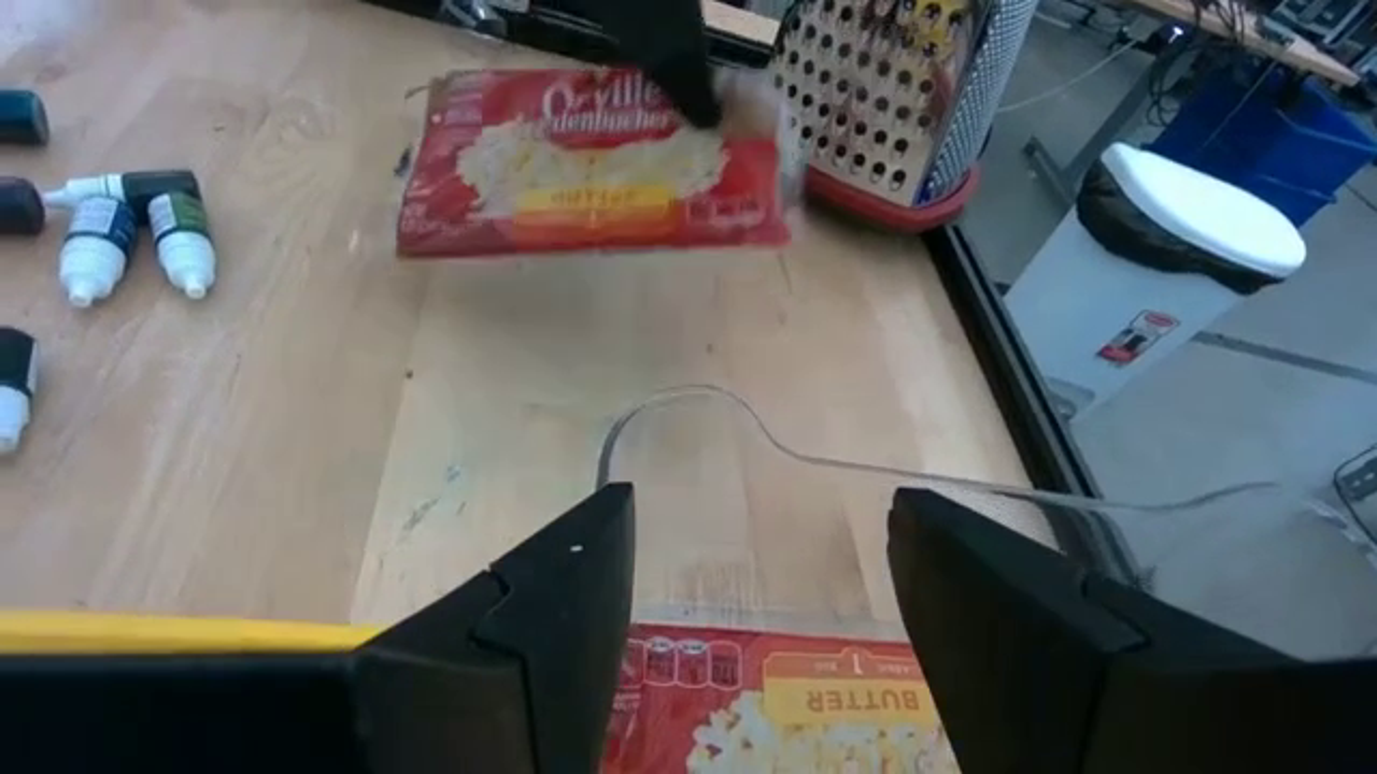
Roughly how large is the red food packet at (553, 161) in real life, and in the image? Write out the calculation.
True size ≈ 14.8 cm
Endpoints: (413, 165), (777, 155)
Apparent size = √((777 - 413)² + (165 - 155)²) = 364 px
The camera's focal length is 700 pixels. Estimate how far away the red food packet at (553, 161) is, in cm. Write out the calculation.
Depth = focal length × true size / apparent size = 700 × 14.8 / 364 = 28.5 cm
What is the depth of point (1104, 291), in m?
1.461
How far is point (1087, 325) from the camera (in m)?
1.525
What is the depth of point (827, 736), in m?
0.187
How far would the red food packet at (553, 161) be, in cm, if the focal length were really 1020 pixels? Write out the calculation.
Depth = focal length × true size / apparent size = 1020 × 14.8 / 364 = 41.5 cm
